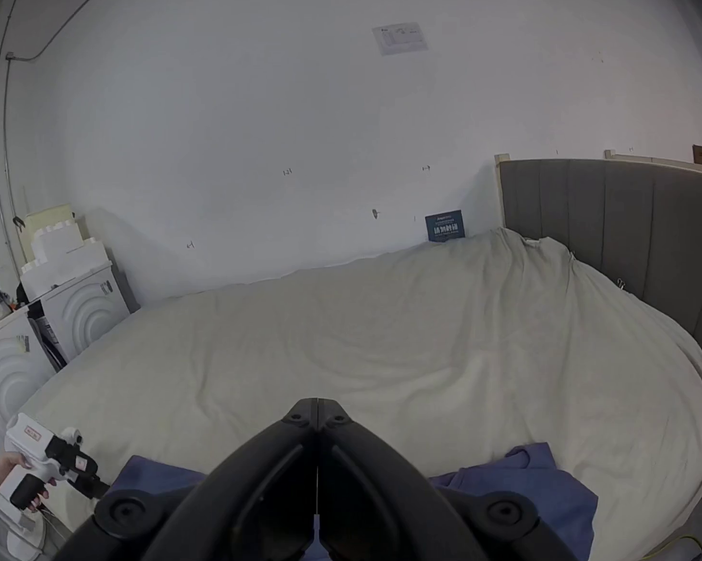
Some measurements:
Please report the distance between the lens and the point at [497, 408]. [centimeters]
33.7
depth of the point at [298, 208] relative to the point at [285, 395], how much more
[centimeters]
74.1
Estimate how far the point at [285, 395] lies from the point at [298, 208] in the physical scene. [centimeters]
93.1
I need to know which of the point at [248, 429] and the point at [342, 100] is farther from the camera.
point at [342, 100]
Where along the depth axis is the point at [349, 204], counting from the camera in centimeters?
119.9
